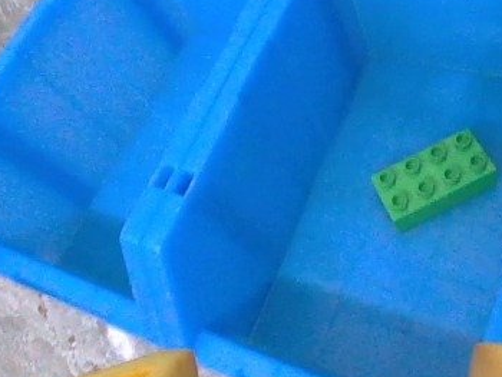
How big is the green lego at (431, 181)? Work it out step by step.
Actual span ≈ 6.2 cm
Edges: (384, 205), (485, 155)
Apparent span = √((485 − 384)² + (205 − 155)²) = 113 px
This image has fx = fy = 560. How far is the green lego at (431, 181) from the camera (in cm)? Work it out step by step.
Distance from the camera = focal length × actual span ÷ apparent span = 560 × 6.2 ÷ 113 = 30.7 cm
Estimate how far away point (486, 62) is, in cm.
34.4
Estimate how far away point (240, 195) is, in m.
0.277
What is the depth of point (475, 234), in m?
0.311
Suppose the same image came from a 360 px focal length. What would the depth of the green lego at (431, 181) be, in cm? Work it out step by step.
Distance from the camera = focal length × actual span ÷ apparent span = 360 × 6.2 ÷ 113 = 19.8 cm
